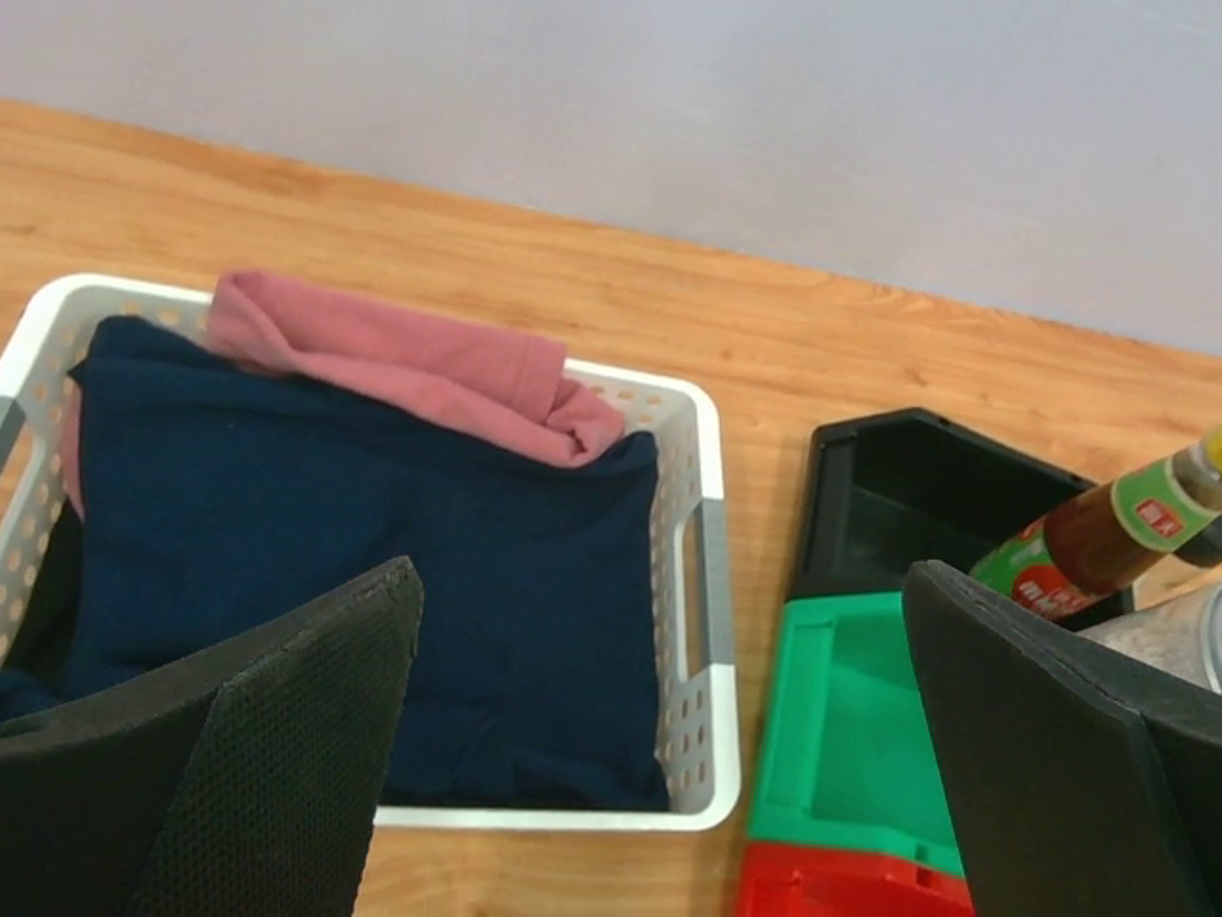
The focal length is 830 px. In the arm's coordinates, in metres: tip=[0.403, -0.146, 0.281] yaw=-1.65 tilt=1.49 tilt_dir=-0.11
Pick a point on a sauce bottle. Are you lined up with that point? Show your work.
Sauce bottle: at (1074, 558)
Spot straight below the gripper: (502, 810)
Offset right in the picture ≈ 0.272 m
Offset up in the picture ≈ 0.139 m
Picture right, in the arm's axes = (cos(yaw), sin(yaw)) = (cos(-1.65), sin(-1.65)) = (-0.079, -0.997)
Picture up, in the arm's axes = (-sin(yaw), cos(yaw)) = (0.997, -0.079)
Move = offset right × picture right + offset up × picture up = 0.272 × (-0.079, -0.997) + 0.139 × (0.997, -0.079) = (0.117, -0.282) m
Target = tip + move = (0.403, -0.146) + (0.117, -0.282) = (0.520, -0.428) m
Length of the move = √(0.117² + (-0.282)²) = 0.305 m
Lined up (within 0.02 m)? 0.305 ≥ 0.02, so no
